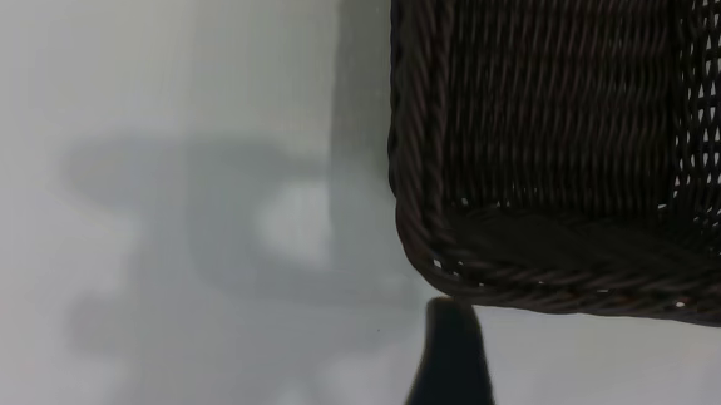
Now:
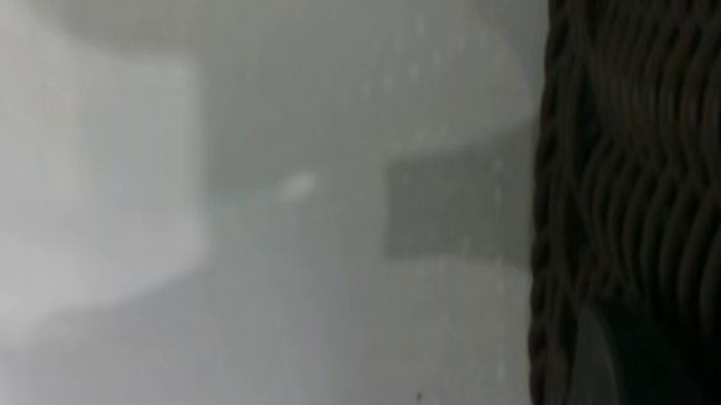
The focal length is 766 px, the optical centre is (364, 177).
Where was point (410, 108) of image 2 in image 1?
out of view
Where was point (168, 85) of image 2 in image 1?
out of view
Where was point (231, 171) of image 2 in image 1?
out of view
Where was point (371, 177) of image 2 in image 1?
out of view
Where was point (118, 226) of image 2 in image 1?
out of view
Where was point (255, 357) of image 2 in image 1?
out of view
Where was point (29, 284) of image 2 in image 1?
out of view
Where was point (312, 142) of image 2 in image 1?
out of view
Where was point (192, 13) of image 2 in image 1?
out of view
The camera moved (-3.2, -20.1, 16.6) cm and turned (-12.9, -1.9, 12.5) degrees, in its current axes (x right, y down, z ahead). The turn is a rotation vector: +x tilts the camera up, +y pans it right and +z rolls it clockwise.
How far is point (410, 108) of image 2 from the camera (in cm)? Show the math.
In image 1: out of view, so can't triangulate
Depth by eye ~ 16.4 cm
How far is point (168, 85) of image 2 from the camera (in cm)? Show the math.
In image 1: out of view, so can't triangulate
Depth by eye ~ 15.5 cm
